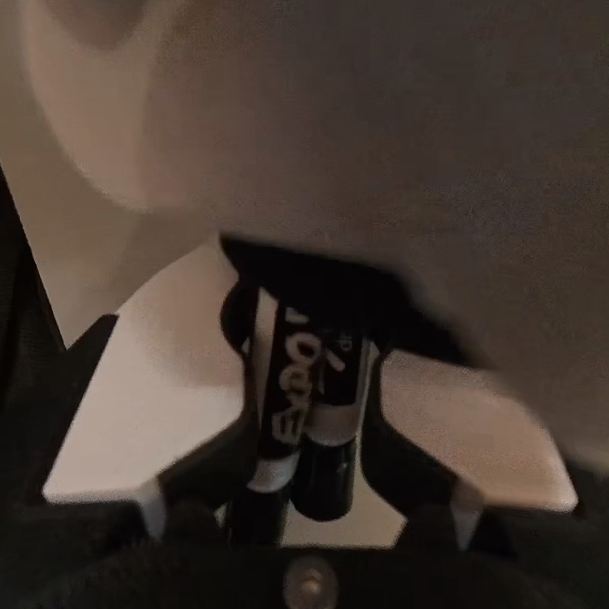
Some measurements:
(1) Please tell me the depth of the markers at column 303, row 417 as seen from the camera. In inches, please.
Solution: 4.5 inches
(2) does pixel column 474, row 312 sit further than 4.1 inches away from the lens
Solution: no
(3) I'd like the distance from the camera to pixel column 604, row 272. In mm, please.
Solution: 36 millimeters
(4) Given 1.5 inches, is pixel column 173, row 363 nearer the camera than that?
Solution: no
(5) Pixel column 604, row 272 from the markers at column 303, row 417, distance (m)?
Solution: 0.087 meters
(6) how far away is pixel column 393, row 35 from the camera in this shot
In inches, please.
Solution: 1.2 inches
